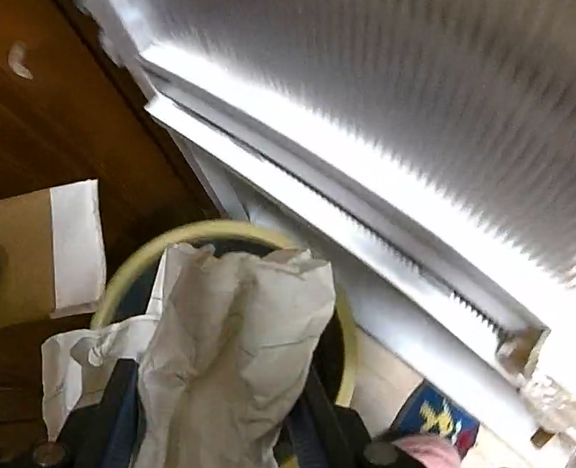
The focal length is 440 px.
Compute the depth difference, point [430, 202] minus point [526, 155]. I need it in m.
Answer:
0.052
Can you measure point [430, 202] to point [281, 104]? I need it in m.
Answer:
0.074
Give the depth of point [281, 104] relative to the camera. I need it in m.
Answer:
0.184
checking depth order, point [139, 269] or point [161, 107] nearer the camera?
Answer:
point [161, 107]
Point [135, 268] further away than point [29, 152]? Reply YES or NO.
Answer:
YES
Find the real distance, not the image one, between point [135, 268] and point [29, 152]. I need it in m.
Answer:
0.154
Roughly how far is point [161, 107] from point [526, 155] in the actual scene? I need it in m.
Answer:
0.203
